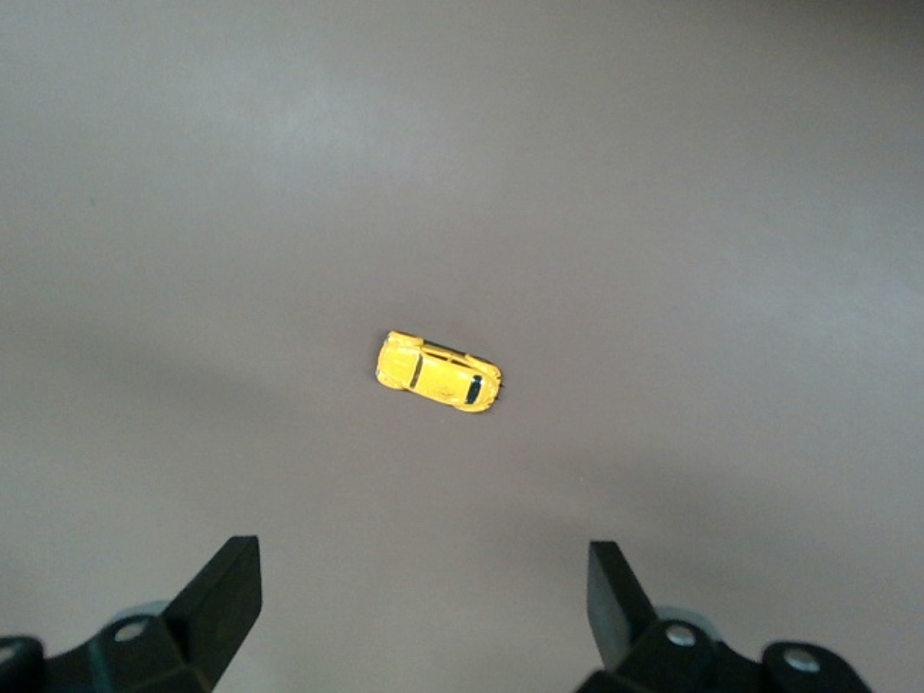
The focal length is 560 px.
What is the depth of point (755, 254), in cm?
46.1
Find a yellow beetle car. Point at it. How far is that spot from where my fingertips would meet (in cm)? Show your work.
Where the fingertips would meet: at (428, 552), depth ≈ 16.4 cm
Yellow beetle car: at (456, 378), depth ≈ 46.4 cm
Ahead = object depth − fingertip depth = 46.4 − 16.4 = 30.0 cm
Right of the fingertips ≈ 0.4 cm
Down from the fingertips ≈ -3.5 cm
Total distance = √(ahead² + right² + down²) = √(30.0² + 0.4² + (-3.5)²) = 30.2 cm
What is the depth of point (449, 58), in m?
0.458
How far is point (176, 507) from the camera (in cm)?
52.8
